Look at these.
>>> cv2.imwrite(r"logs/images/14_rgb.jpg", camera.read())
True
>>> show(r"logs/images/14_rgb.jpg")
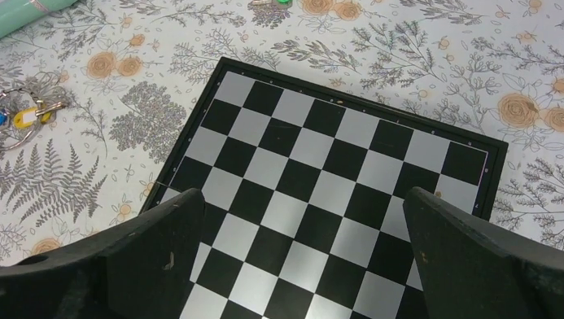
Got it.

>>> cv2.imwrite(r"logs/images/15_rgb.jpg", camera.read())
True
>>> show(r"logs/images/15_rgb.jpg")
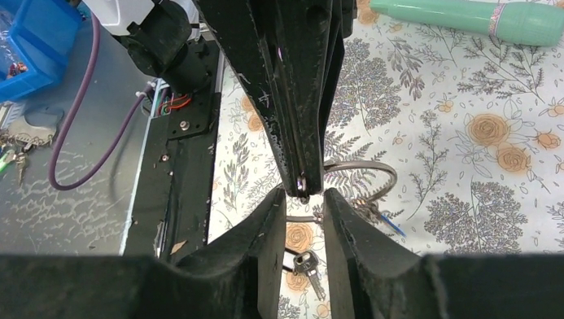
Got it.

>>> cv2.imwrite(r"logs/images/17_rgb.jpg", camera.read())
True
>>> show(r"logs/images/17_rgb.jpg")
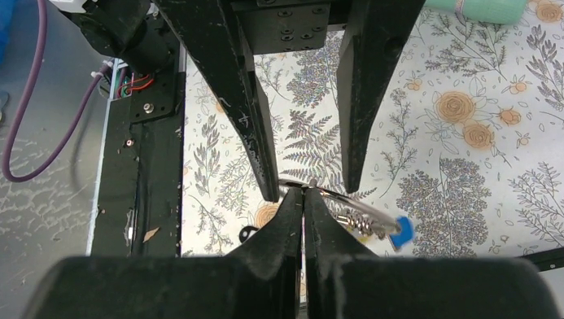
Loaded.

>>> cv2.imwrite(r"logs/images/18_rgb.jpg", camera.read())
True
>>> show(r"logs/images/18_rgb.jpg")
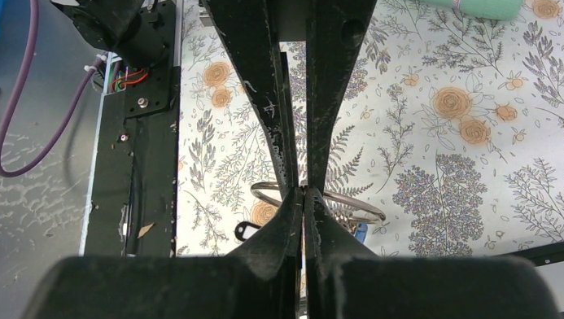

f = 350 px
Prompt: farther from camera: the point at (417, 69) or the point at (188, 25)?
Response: the point at (188, 25)

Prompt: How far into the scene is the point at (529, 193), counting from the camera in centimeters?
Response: 32.0 cm

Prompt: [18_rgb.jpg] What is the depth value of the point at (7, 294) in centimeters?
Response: 46.0 cm

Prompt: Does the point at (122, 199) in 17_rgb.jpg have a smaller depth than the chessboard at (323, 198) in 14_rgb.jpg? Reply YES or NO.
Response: NO

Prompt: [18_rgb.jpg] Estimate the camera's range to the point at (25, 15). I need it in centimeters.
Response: 67.2 cm

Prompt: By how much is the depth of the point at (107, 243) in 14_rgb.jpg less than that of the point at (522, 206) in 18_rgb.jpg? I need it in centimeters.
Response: 22.8 cm

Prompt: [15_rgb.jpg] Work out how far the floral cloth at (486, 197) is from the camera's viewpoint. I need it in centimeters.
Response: 33.1 cm

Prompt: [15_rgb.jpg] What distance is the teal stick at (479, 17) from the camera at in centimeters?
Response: 38.6 cm

